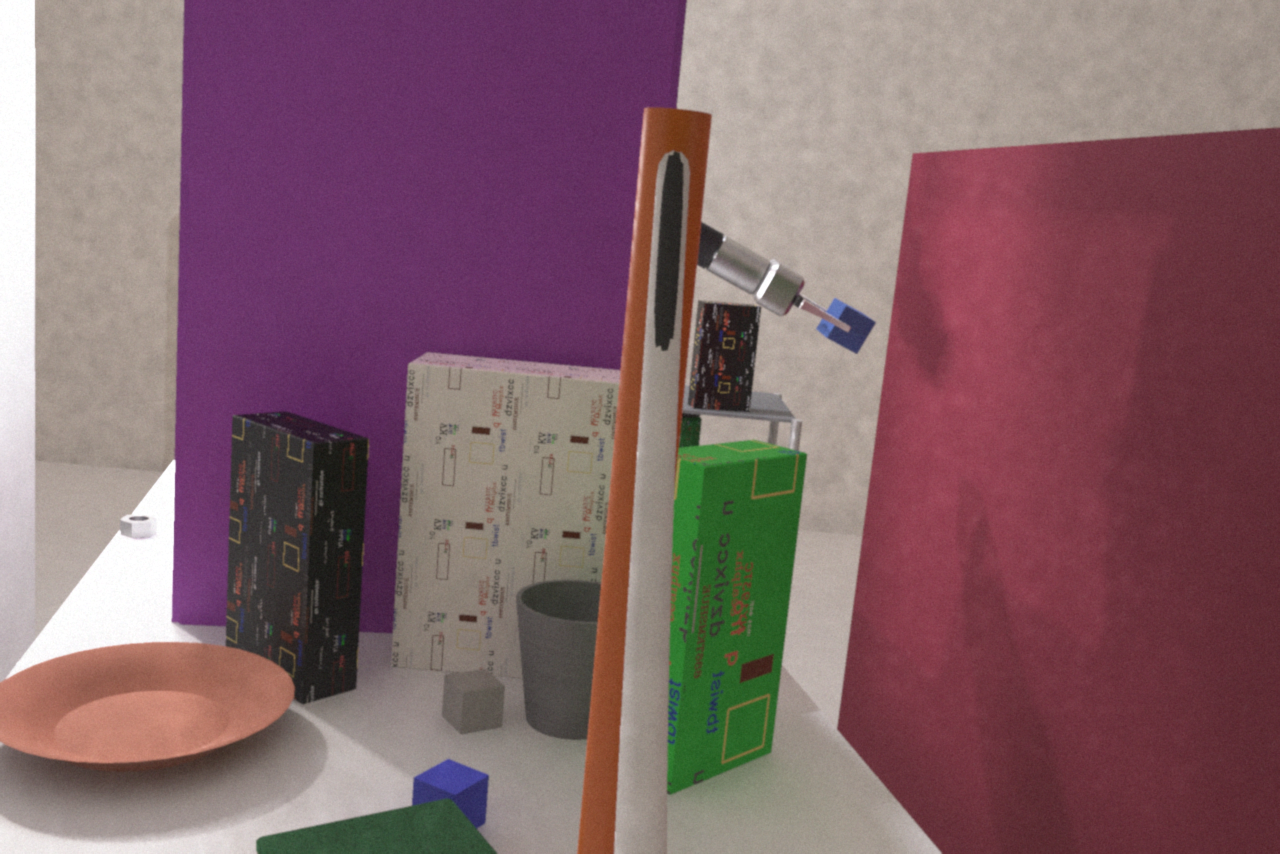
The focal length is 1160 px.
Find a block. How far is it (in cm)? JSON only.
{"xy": [473, 701], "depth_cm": 67.5}
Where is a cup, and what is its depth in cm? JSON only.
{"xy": [558, 654], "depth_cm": 66.5}
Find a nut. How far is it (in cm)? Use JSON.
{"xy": [138, 526], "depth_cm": 97.7}
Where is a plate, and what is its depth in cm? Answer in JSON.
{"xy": [141, 704], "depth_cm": 66.7}
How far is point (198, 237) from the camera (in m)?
0.754
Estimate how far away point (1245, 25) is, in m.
3.999
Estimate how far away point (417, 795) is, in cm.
56.8
